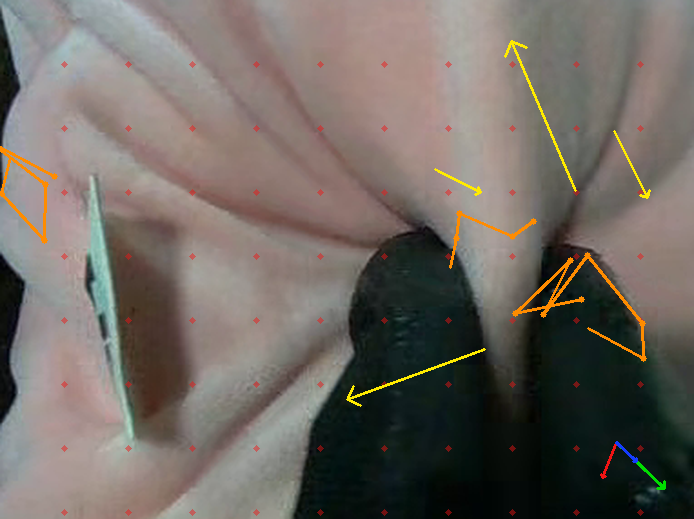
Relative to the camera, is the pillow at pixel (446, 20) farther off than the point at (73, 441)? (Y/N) N.
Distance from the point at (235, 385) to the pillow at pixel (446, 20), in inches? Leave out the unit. 2.3
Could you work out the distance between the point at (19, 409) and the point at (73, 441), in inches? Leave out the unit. 0.5
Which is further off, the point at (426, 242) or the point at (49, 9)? point at (49, 9)
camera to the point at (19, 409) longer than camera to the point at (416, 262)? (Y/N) Y.
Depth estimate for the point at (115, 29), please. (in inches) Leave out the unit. 4.1
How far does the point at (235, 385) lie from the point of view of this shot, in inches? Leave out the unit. 4.1
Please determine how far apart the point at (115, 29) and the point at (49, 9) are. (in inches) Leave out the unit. 0.7
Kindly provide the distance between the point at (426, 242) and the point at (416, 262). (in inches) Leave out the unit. 0.2
